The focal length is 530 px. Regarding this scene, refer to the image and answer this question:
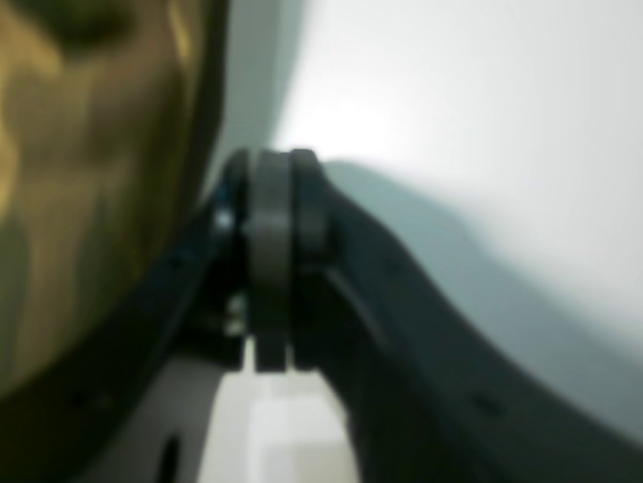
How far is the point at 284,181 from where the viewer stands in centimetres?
9.3

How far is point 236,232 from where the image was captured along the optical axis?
0.092 m

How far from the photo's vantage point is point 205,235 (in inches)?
3.50

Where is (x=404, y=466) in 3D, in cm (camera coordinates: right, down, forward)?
(1.0, 2.8, 6.9)

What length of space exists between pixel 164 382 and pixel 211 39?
92mm

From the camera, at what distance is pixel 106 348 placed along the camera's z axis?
65 millimetres

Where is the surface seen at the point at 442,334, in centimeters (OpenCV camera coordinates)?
(1.5, 1.2, 7.0)

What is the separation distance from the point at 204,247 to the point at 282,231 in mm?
13

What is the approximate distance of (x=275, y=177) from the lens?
3.69 inches

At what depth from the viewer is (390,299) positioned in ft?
0.247

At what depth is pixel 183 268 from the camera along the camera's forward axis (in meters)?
0.081

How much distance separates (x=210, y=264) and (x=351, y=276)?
0.022m

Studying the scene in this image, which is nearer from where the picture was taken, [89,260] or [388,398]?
[388,398]

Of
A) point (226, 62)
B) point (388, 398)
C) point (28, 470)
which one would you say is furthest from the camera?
point (226, 62)

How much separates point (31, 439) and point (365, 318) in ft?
0.140

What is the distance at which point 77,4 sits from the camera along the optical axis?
0.131 meters

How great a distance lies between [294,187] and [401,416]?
43mm

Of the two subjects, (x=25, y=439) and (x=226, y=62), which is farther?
(x=226, y=62)

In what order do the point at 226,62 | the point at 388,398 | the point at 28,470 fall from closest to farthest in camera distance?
the point at 28,470, the point at 388,398, the point at 226,62

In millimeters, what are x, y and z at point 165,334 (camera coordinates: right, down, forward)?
(-21, 12, 68)

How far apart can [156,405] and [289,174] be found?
4.7cm

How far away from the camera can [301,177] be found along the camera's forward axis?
0.095 metres

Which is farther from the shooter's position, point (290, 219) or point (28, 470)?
point (290, 219)
